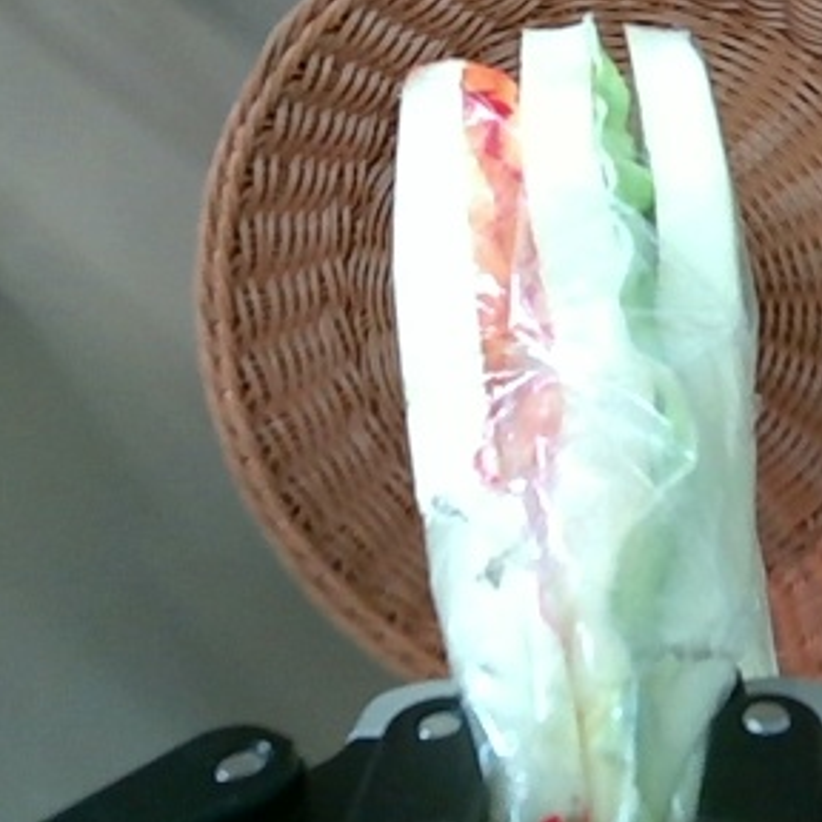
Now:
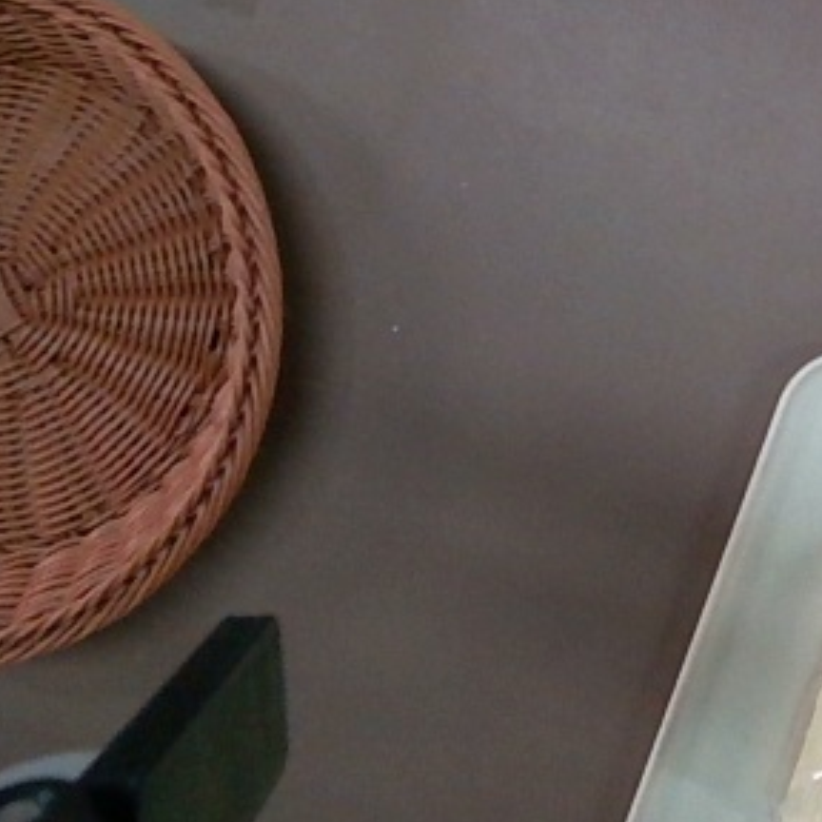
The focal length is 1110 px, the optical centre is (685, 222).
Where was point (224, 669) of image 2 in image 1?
on the gripper
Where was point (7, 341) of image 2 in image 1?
hidden
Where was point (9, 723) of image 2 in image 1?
hidden
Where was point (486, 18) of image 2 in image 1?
out of view
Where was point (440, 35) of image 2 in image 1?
out of view
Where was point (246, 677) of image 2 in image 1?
on the gripper
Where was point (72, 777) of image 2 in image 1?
on the gripper
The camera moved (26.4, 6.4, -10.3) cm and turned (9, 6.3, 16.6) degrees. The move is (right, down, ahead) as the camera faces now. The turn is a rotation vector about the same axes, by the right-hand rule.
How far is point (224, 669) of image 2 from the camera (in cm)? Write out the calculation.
Match in image 1: it moves with the camera, so can't triangulate
Depth ≈ 12.8 cm
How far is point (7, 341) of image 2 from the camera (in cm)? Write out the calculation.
Match in image 1: hidden, so can't triangulate
Depth ≈ 49.1 cm
